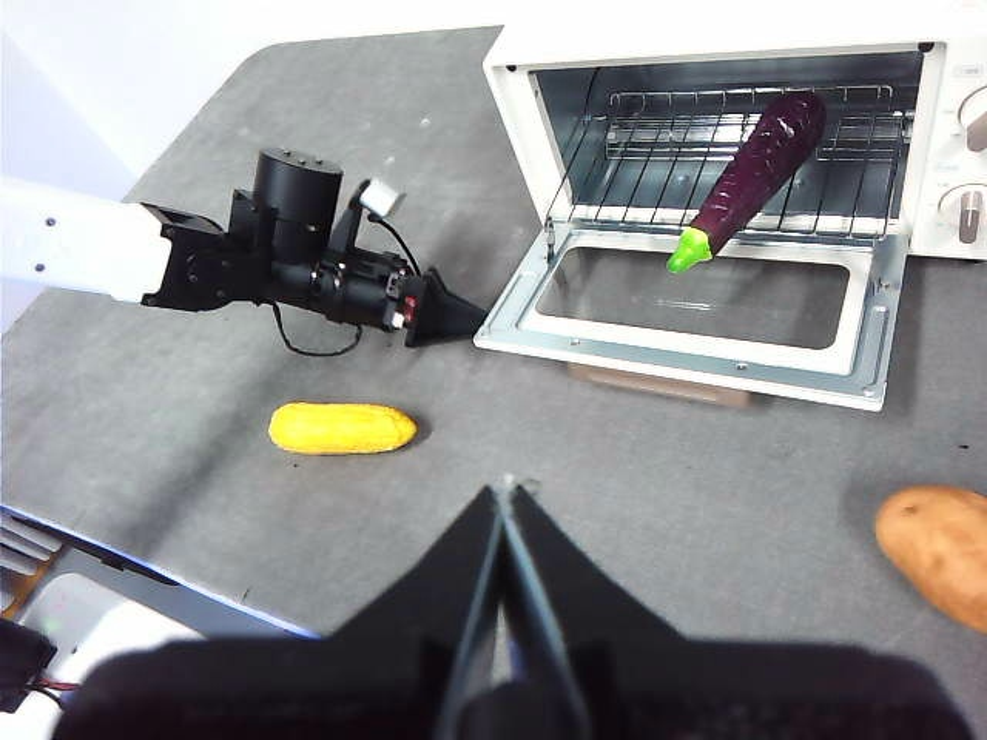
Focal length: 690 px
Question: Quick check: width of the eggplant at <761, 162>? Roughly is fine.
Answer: 4 centimetres.

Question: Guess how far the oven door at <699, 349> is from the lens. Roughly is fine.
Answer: 51 centimetres.

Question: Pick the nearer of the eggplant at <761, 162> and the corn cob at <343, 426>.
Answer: The eggplant.

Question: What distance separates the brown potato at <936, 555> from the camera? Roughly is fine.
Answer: 37 centimetres.

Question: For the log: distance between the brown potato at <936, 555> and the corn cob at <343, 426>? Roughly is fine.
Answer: 41 centimetres.

